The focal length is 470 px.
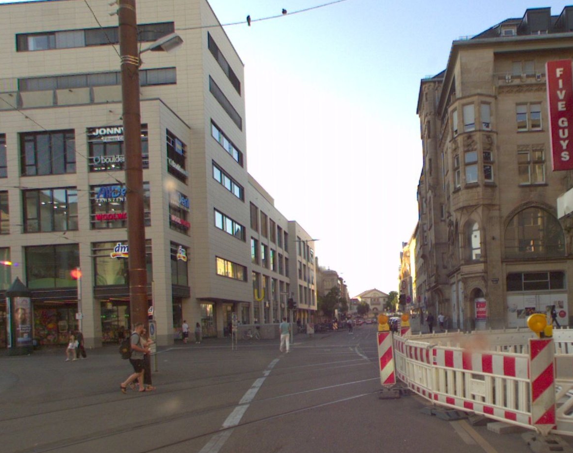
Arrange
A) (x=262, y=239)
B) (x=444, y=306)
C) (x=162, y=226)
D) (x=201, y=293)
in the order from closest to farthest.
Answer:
(x=162, y=226) → (x=201, y=293) → (x=444, y=306) → (x=262, y=239)

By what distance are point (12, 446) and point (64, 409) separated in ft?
9.58

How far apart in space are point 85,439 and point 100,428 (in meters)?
0.69

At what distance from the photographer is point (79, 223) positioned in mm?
39660

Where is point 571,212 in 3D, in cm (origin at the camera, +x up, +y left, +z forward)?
(45, -788, 1242)

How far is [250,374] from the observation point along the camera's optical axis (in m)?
13.5

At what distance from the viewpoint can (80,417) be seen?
826cm

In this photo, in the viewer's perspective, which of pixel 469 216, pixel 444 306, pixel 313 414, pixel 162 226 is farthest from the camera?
pixel 444 306

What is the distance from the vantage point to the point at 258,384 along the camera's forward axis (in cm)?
1092

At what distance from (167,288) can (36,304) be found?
14.6m

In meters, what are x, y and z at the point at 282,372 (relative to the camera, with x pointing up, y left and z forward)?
(-4.14, 0.10, 13.43)

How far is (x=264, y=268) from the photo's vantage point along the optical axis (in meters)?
67.2

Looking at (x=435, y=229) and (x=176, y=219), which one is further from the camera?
(x=435, y=229)

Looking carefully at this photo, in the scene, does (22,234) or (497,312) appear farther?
(22,234)

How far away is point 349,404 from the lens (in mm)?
7775

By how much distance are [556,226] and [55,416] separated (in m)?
34.0

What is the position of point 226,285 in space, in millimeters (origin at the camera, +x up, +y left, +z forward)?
(-5678, 5550, 46711)

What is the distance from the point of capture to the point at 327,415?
6965 mm

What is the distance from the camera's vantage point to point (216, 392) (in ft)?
33.0

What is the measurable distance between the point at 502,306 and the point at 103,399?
96.0 feet

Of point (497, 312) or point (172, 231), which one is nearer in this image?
point (497, 312)

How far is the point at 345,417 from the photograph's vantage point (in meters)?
6.73

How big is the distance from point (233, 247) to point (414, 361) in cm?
4212
